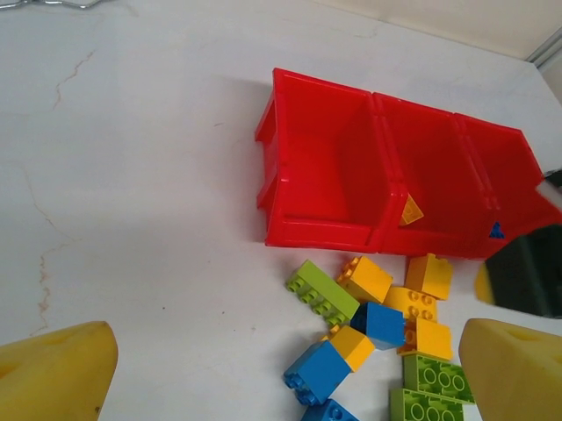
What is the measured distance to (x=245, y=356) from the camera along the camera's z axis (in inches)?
11.41

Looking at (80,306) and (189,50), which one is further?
(189,50)

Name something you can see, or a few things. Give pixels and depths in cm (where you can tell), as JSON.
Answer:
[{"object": "blue brick", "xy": [496, 230]}, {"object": "red tray", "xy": [316, 230], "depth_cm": 32.2}, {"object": "orange brick", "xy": [411, 209]}]

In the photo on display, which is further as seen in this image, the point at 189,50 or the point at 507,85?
the point at 507,85

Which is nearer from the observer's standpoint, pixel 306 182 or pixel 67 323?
pixel 67 323

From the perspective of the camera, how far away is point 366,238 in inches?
13.50

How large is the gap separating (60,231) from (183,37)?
29.9 centimetres

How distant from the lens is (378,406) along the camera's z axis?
1.007ft

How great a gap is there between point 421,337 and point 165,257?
9.70 inches

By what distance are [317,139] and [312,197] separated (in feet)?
0.296

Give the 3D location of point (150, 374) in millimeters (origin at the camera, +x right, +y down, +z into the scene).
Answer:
(-100, 125, 261)

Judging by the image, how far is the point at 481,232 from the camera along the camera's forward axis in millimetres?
379

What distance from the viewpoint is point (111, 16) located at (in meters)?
0.423

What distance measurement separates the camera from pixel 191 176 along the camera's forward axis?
354mm

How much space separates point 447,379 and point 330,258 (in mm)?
155

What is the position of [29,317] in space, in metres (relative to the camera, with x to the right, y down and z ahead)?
(-0.187, 0.079, 0.253)

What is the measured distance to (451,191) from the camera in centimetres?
41.1

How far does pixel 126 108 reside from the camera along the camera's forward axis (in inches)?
14.45
